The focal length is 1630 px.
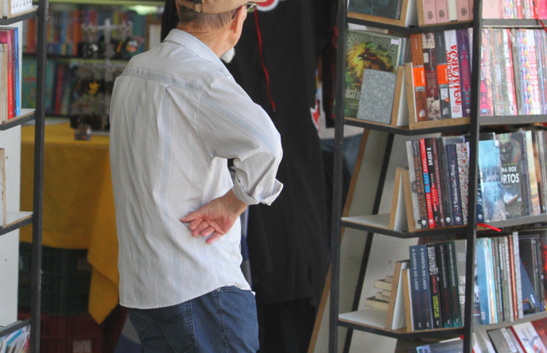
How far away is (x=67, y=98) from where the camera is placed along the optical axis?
11.9 meters

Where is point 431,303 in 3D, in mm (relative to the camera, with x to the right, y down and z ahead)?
(500, 402, 5185)

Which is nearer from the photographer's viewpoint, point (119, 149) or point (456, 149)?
point (119, 149)

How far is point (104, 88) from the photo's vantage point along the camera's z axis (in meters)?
9.48

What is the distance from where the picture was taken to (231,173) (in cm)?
624

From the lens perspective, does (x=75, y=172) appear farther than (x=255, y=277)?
Yes

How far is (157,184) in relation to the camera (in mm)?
3794

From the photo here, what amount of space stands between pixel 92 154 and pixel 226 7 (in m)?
3.97

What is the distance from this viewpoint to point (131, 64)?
398 centimetres

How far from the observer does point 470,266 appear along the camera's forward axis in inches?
201

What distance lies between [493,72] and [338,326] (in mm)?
970

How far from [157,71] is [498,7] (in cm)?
178

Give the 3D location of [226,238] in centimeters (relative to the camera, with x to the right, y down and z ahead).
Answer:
(-12, 15, 396)

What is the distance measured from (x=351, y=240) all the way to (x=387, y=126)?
0.66 meters

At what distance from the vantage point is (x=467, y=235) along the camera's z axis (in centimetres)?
515

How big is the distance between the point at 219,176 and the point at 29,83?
779 centimetres

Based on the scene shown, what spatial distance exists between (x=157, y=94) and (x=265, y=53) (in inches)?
105

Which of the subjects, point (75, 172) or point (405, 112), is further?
point (75, 172)

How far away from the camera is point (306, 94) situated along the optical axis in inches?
255

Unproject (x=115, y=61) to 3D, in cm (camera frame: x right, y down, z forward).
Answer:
(-95, -69, 981)

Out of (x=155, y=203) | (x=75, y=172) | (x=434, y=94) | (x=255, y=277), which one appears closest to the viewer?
(x=155, y=203)

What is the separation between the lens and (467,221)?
5.16m

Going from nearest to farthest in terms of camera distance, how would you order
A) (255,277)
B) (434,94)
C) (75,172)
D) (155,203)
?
(155,203), (434,94), (255,277), (75,172)
